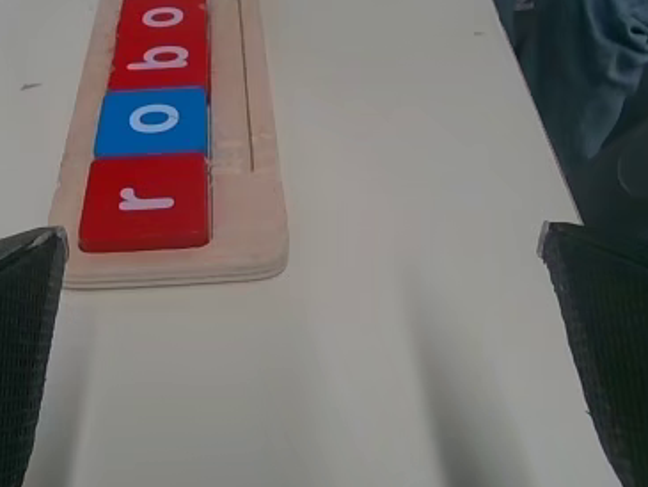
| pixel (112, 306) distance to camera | 0.166 metres. |
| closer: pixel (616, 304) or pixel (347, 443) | Pixel (616, 304). |
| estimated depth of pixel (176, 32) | 0.232 metres. |
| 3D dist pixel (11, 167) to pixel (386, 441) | 0.132 metres. |
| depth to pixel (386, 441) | 0.147 metres. |
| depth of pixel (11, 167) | 0.199 metres. |
